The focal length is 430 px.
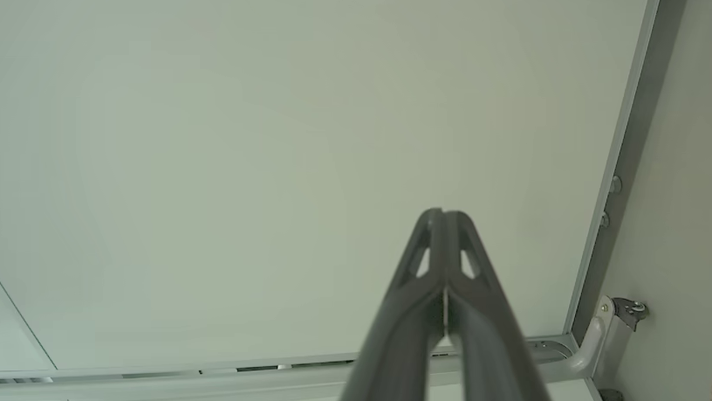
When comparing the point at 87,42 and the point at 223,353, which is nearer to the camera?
the point at 87,42

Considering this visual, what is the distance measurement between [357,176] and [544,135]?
1.099 feet

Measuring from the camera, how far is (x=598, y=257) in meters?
0.907

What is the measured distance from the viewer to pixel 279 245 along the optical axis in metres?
0.834

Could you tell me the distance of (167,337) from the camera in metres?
0.978

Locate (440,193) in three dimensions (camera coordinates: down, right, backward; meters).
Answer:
(-0.012, 0.154, -0.771)

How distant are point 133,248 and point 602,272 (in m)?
0.948

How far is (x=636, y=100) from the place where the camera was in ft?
2.409

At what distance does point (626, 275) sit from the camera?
0.798 meters

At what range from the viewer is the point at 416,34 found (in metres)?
0.632

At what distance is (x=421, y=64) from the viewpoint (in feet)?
2.149

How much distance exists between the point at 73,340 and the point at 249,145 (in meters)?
0.605

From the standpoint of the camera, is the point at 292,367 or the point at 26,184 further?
the point at 292,367

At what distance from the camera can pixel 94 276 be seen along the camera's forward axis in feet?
2.904

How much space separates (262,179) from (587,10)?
588mm

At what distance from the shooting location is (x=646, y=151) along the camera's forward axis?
71.1cm

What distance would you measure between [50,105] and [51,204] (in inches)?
7.27

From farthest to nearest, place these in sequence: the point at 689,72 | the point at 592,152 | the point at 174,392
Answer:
1. the point at 174,392
2. the point at 592,152
3. the point at 689,72

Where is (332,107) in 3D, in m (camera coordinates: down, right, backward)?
(-0.149, -0.036, -0.698)

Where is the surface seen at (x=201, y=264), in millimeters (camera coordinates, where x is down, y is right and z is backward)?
(118, -282, -861)

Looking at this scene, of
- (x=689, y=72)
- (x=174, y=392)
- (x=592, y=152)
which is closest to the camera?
(x=689, y=72)

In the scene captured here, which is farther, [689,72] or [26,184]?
[26,184]

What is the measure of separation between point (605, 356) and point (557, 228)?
1.004 ft
